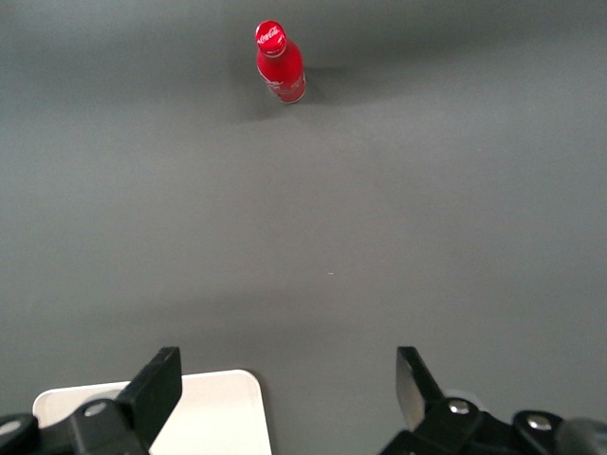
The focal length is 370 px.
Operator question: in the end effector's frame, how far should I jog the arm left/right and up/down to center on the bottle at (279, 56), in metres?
0.02 metres left, then 0.20 metres up
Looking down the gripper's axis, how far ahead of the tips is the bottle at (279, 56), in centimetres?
roughly 24 centimetres
